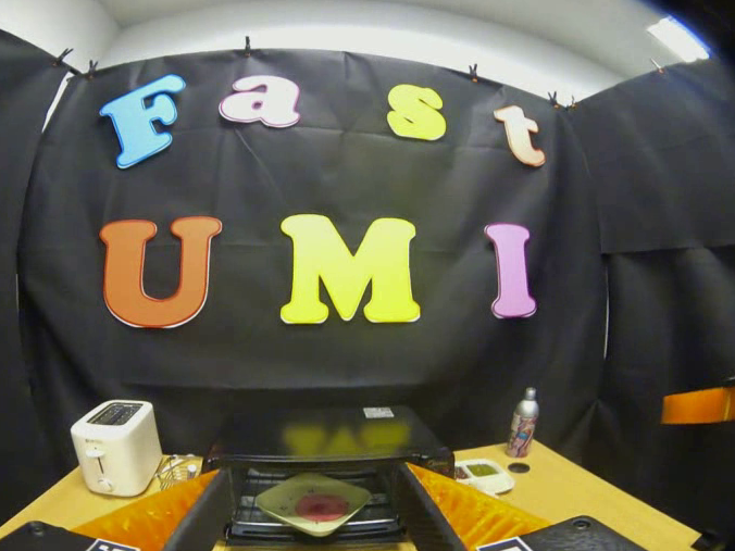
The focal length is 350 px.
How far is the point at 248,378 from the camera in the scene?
2.299 ft

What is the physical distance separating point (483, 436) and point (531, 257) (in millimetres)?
587

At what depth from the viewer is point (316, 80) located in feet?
2.87

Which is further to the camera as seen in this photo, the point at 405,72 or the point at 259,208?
the point at 405,72

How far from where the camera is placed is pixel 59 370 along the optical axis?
0.56m

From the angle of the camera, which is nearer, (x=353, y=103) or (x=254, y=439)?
(x=254, y=439)

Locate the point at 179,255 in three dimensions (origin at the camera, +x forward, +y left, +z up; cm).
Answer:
(71.3, 42.4, 6.3)

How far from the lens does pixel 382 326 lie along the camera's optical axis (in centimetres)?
80.6

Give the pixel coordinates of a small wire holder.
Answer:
(179, 466)

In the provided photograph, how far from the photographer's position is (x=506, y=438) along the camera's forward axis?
84.4cm

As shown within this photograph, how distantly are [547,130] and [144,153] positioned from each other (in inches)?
51.01

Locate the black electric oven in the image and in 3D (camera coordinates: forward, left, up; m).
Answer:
(321, 435), at (0.428, 0.059, -0.249)

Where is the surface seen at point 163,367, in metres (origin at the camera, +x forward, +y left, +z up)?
(0.650, 0.452, -0.224)

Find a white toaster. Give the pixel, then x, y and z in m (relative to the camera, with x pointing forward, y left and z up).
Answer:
(116, 448), at (0.372, 0.388, -0.297)

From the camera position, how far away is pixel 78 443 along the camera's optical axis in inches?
13.53

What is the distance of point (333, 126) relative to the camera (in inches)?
33.87

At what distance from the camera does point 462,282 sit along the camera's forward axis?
87.4 centimetres

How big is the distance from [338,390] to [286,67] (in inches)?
41.14

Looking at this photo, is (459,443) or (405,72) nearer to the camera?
(459,443)

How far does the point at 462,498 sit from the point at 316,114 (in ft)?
3.20
